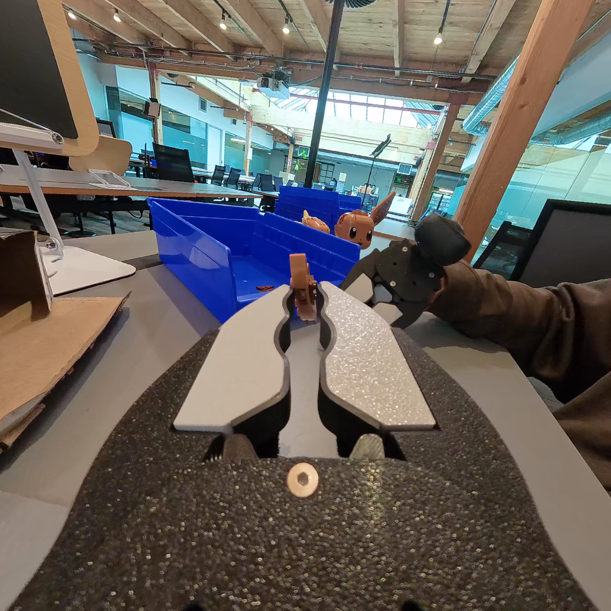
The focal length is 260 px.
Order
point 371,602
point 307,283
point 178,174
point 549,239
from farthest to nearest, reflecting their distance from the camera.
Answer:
point 178,174 > point 549,239 > point 307,283 > point 371,602

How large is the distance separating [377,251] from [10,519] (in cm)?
32.7

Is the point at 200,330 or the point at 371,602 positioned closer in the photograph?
the point at 371,602

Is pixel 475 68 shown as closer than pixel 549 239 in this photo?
No

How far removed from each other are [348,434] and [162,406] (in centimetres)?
5.1

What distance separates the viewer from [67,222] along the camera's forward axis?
311.0 cm

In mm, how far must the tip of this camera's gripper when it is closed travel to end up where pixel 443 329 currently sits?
355

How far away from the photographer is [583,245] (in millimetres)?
705

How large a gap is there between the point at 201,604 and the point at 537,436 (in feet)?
1.042

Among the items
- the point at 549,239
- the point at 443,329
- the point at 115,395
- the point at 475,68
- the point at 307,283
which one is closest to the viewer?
the point at 307,283

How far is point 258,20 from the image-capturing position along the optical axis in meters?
4.335

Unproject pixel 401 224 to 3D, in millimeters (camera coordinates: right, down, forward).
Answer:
(821, -698, 2200)

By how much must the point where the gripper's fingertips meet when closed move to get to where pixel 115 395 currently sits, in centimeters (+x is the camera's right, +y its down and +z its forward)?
(-14.4, 7.8, 5.2)

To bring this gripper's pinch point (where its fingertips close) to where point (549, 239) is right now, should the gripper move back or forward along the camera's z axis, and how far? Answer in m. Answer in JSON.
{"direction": "forward", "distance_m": 0.605}

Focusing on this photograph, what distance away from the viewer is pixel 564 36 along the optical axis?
1183 mm

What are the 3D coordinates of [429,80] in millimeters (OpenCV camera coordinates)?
(2350, -4269, 4860)

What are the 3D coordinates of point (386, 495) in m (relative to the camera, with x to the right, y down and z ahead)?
(0.015, 0.035, 0.048)

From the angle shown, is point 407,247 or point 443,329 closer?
point 407,247

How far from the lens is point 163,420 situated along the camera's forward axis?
6.4 cm

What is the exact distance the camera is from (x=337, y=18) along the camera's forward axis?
126.1 cm

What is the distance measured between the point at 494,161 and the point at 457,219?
329 millimetres

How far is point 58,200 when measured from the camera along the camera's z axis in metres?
1.342

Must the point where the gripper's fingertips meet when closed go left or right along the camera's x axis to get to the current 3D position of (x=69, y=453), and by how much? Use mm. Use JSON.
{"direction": "left", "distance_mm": 141}

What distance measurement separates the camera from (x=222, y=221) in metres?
0.503

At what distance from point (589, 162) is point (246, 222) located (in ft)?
13.355

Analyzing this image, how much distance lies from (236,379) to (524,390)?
1.211 ft

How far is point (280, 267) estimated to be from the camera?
1.664 feet
